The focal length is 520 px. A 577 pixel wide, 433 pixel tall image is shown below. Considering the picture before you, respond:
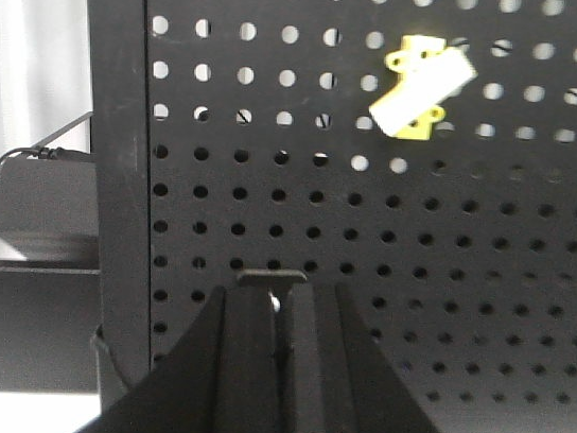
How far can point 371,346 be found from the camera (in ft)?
0.302

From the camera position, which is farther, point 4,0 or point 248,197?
point 4,0

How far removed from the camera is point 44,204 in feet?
0.851

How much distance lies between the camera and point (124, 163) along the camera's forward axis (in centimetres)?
20.1

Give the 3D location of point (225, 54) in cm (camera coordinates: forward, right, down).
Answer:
(18.8, -2.3, -5.9)

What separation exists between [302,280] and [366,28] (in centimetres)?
10.4

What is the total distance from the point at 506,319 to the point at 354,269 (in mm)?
72

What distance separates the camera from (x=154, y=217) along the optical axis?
0.210 m

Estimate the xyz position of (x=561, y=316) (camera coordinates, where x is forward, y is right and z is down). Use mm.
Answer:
(235, 119, 44)

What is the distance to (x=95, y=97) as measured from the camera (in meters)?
0.191

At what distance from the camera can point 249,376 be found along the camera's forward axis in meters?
0.083

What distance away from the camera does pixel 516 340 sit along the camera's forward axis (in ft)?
0.788

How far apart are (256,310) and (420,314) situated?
0.146 meters

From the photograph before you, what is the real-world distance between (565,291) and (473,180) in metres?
0.067

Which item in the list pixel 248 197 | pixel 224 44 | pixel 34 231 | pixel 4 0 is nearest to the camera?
pixel 224 44

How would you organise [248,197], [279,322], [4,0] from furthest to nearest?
1. [4,0]
2. [248,197]
3. [279,322]

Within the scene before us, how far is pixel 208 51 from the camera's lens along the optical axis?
7.39 inches

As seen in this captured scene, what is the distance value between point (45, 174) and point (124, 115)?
99 millimetres

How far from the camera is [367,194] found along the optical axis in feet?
0.687

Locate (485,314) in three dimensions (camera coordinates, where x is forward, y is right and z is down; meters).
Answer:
(0.233, 0.085, 0.042)

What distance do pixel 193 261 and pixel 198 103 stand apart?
67 millimetres

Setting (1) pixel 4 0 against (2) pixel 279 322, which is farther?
(1) pixel 4 0
